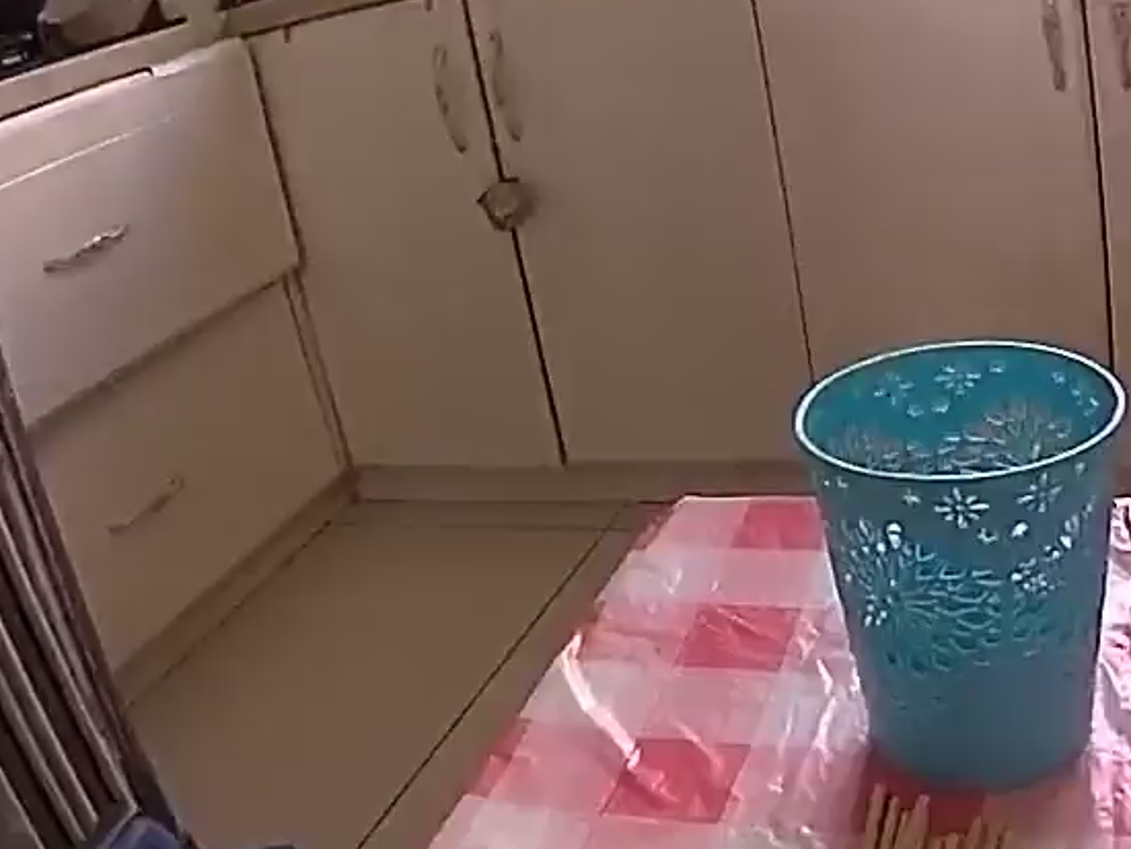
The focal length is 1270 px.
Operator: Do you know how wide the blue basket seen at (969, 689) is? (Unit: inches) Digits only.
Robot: 4
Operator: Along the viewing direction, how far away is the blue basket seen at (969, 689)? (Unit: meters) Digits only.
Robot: 0.49
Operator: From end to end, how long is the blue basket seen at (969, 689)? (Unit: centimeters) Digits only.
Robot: 19
